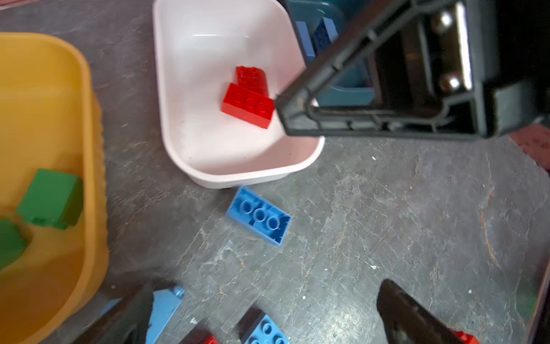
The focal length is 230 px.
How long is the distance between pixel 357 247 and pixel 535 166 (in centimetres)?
40.5

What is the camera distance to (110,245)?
0.718 ft

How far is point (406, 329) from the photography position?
0.265ft

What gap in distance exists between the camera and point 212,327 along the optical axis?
221mm

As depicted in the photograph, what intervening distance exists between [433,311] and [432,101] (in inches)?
11.48

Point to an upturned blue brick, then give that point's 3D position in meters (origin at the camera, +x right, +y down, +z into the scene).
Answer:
[259,215], at (-0.017, 0.042, 0.242)

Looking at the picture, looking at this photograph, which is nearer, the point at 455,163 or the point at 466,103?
the point at 466,103

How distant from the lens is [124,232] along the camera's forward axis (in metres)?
0.225

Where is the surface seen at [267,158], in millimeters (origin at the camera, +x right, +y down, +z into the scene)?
(-10, -16, 291)

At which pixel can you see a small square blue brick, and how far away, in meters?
(264, 342), 0.212 meters

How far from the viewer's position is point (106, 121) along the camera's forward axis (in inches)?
10.01

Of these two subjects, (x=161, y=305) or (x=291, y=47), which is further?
(x=291, y=47)

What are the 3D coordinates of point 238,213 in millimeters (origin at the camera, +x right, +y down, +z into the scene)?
(-38, 40, 237)

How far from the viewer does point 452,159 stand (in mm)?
382

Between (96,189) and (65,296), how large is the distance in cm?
9.6

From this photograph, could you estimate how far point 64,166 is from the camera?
0.225 meters

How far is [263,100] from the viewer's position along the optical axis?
0.289m

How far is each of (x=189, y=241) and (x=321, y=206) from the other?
16.0 centimetres

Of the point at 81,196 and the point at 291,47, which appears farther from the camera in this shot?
the point at 291,47
